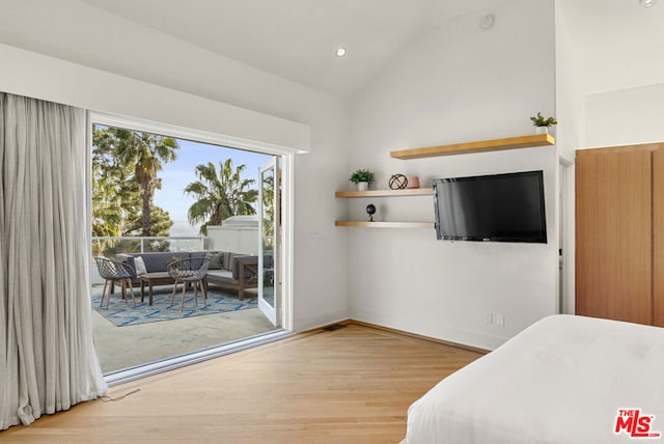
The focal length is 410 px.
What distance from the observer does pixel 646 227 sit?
12.2ft

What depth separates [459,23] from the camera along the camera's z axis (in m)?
4.10

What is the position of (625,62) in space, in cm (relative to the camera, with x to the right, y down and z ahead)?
(302, -164, 423)

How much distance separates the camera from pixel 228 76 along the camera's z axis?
12.2ft

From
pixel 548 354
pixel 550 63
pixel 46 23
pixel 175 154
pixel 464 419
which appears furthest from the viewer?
pixel 175 154

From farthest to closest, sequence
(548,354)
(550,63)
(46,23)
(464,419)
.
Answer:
1. (550,63)
2. (46,23)
3. (548,354)
4. (464,419)

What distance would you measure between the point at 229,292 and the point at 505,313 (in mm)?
4638

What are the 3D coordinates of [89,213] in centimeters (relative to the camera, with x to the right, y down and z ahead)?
(-172, -6, 292)

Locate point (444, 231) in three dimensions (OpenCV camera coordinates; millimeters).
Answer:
(1079, 94, 3936)

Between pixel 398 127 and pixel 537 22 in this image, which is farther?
pixel 398 127

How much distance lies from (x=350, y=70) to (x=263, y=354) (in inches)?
122

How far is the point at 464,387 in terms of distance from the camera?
1472 mm

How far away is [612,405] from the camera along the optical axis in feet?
4.28

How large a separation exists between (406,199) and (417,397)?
2.22 meters

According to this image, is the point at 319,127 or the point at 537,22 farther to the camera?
the point at 319,127

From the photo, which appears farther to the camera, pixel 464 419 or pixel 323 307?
pixel 323 307

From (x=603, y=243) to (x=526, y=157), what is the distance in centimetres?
121

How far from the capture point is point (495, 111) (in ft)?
12.6

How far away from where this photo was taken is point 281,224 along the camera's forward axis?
4.47 m

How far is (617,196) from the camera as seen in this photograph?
12.7 feet

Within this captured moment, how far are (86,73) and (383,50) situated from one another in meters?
2.90

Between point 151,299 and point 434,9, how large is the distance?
525 centimetres

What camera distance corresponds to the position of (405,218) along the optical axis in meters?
4.48
